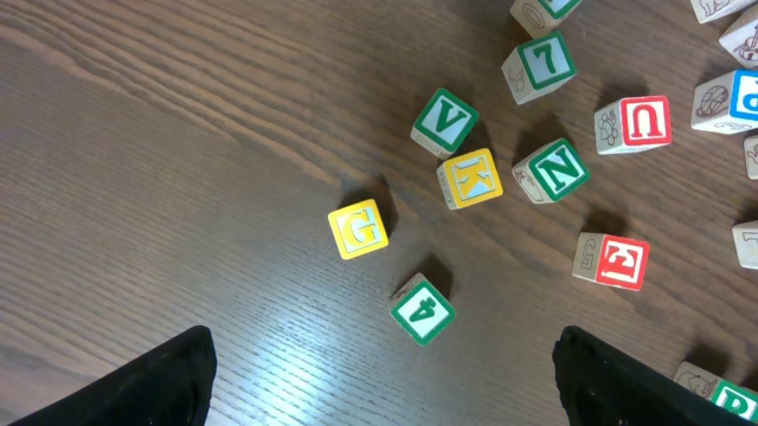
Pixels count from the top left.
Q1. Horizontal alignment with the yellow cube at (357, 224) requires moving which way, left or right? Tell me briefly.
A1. Relative to the end effector, the yellow cube at (357, 224) falls on the left.

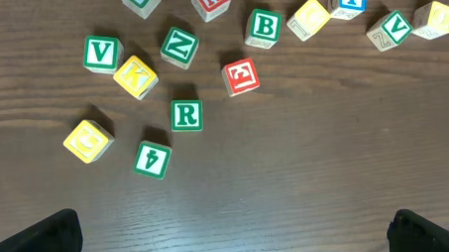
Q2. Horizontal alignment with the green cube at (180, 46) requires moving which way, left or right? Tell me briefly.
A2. Relative to the end effector, the green cube at (180, 46) falls on the left.

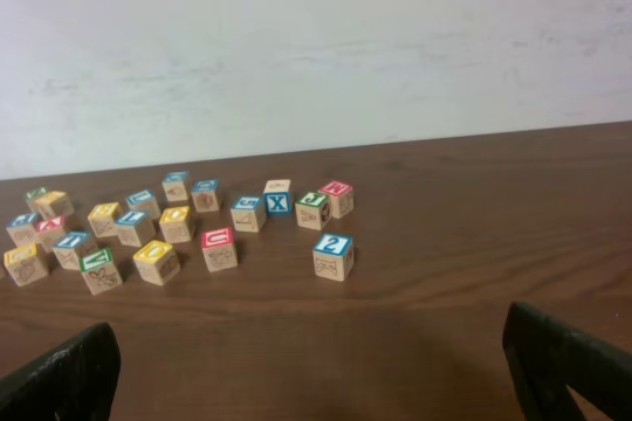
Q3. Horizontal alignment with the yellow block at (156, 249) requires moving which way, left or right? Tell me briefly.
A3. Relative to the end effector, the yellow block at (156, 249) falls on the left.

